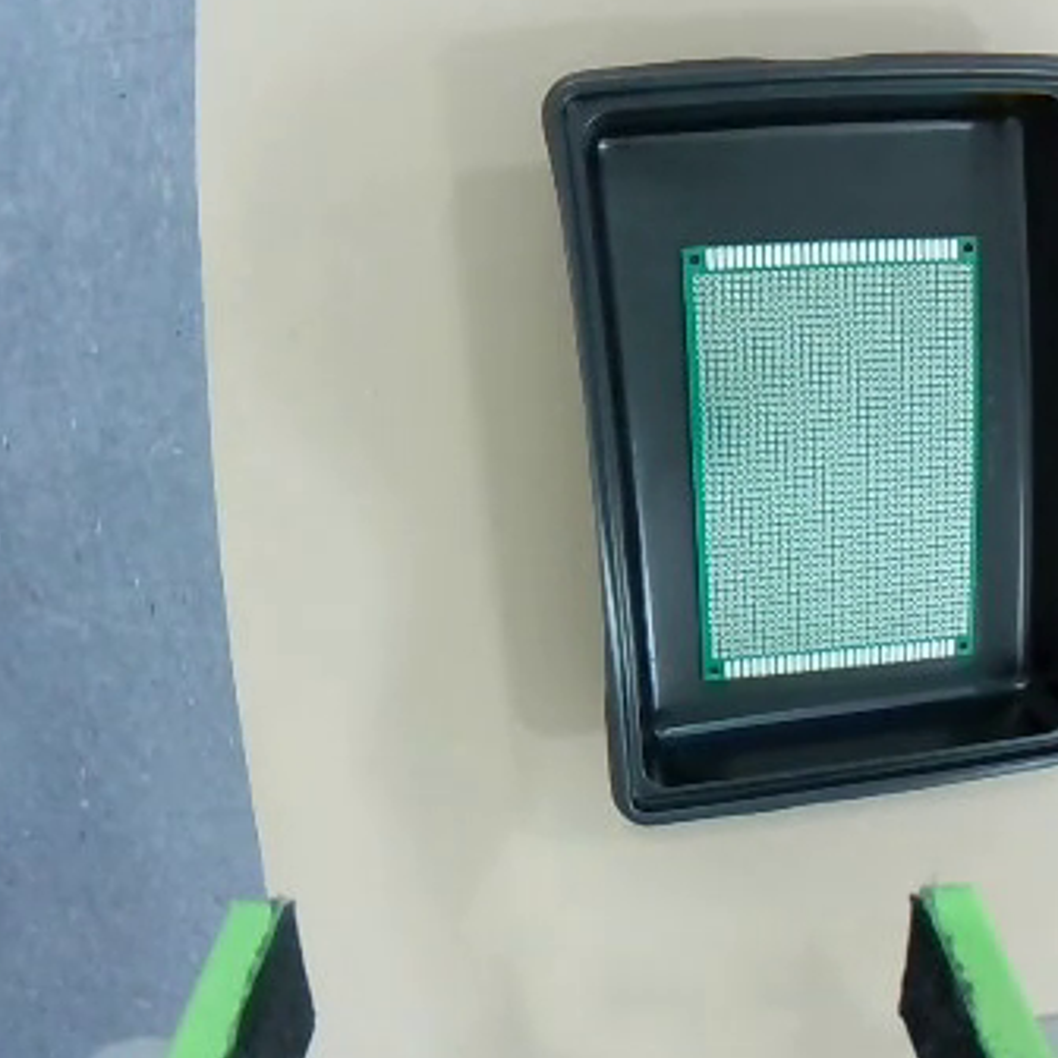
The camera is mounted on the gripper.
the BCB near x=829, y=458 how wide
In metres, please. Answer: 0.079 m.
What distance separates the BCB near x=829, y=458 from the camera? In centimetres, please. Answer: 30.0 cm.
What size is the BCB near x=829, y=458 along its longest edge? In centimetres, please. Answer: 11.9 cm.
